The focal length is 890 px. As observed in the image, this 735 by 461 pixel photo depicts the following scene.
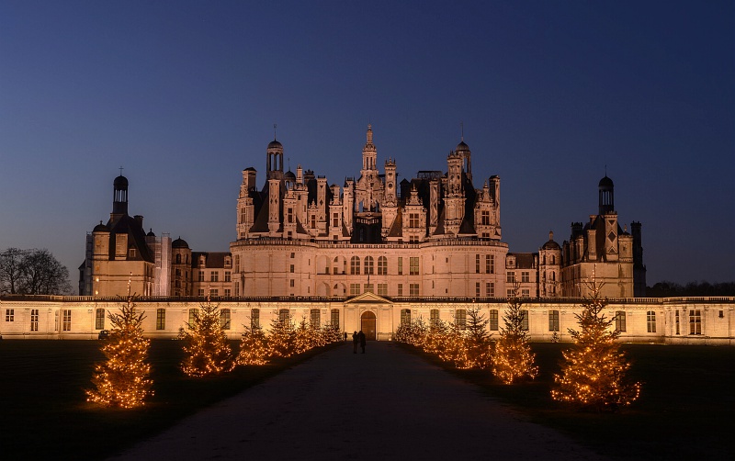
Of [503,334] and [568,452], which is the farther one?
[503,334]

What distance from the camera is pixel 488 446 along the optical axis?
19.2 m

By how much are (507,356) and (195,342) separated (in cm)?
1342

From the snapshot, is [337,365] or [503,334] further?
[337,365]

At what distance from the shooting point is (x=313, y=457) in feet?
58.0

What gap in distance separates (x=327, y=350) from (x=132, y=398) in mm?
41834

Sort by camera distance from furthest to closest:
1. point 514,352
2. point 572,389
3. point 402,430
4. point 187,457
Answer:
point 514,352 > point 572,389 > point 402,430 > point 187,457

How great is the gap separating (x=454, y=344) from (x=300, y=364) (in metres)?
9.51

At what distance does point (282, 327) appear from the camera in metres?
62.0

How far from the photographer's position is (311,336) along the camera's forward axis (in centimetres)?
7131

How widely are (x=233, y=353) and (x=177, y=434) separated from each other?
3962 centimetres

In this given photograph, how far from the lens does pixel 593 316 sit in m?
26.0

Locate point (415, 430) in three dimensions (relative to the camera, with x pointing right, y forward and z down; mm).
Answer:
(1165, 21594, 4827)

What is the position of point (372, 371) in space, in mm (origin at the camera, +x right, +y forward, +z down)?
(240, 42438, 6695)

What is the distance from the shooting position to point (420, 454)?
59.5 feet

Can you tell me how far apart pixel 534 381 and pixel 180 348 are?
38.7m

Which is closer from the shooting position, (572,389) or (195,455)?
(195,455)

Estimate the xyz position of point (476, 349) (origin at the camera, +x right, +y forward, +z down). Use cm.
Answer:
(567, 4653, 619)

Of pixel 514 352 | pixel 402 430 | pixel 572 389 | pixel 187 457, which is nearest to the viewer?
pixel 187 457

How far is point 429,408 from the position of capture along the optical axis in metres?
26.4

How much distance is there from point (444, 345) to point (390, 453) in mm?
39212

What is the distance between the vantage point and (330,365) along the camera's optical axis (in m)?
46.8

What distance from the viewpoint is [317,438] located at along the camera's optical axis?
20156 mm
